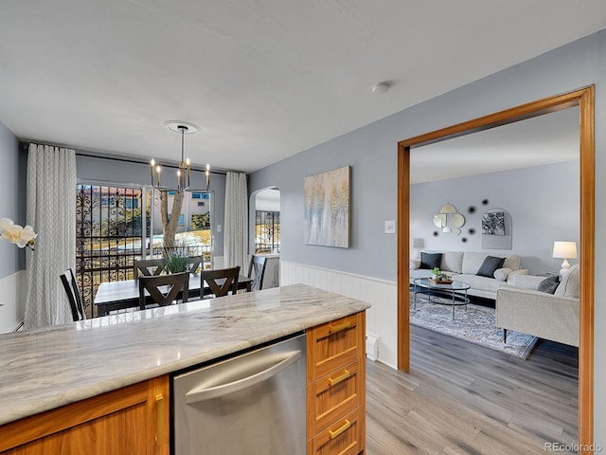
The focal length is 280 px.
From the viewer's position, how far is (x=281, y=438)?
1.16 m

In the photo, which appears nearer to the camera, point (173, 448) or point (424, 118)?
point (173, 448)

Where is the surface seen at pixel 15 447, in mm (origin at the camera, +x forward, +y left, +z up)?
(680, 710, -544)

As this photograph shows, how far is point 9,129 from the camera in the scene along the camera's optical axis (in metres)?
3.09

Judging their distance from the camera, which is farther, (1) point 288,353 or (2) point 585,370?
(2) point 585,370

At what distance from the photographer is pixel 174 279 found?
2244mm

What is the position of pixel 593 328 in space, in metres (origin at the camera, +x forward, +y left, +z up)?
(1.59, -1.67, -0.58)

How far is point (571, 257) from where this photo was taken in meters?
4.21

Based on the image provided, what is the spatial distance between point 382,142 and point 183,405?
8.96ft

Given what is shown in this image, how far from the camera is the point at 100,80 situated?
6.73ft

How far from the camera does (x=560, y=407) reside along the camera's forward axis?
2.07 m

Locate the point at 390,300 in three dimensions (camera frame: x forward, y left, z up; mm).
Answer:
(2725, -867, -726)

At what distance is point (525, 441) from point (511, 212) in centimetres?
478

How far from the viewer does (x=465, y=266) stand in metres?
5.60

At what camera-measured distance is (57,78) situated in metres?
2.03

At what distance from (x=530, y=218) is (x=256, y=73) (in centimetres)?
562

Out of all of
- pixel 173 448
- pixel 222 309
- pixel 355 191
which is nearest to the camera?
pixel 173 448

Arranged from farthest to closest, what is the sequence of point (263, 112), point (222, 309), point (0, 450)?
point (263, 112), point (222, 309), point (0, 450)

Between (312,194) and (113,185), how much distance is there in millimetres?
3116

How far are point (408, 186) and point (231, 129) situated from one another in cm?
202

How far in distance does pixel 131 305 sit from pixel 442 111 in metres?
3.22

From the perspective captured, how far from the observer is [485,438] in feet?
5.83

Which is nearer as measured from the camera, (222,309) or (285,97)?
(222,309)
